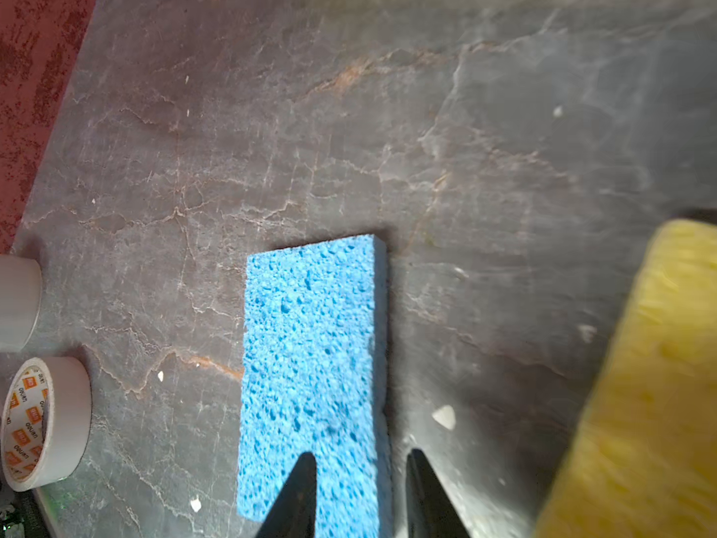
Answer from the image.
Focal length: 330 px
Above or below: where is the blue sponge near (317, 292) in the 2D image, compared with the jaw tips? Above
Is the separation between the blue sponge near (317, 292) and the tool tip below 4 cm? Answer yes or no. No
